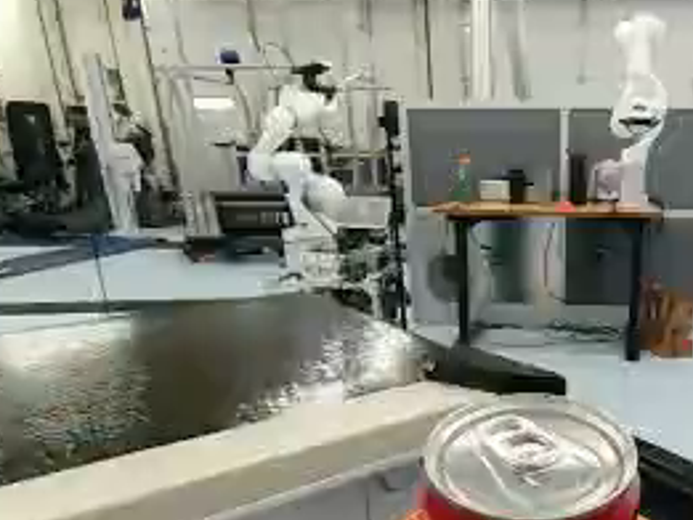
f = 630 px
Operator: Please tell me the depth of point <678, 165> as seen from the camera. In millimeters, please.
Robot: I'd estimate 3308mm.
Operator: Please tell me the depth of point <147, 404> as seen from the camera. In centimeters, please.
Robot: Point <147, 404> sits about 43.3cm away.
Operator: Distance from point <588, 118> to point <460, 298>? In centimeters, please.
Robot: Best guess: 114.8cm.
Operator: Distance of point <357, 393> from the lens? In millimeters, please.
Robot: About 414mm.
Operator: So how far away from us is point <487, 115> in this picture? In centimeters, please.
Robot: It's about 355.9cm away.
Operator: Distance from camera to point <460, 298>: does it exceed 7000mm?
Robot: No.
